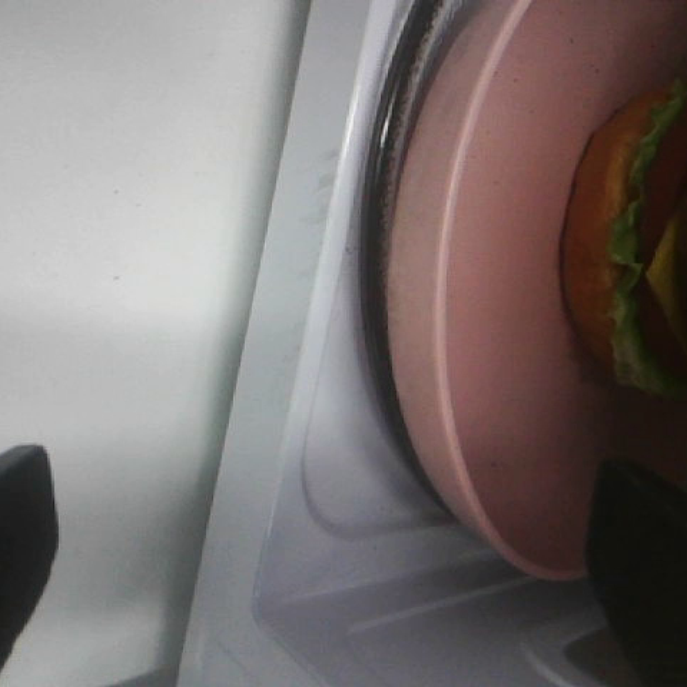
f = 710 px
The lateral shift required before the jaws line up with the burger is 11.3 cm right.
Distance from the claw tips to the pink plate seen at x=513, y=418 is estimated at 16.1 cm.
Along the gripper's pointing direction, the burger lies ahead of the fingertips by 12.3 cm.
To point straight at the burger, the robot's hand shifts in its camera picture up.
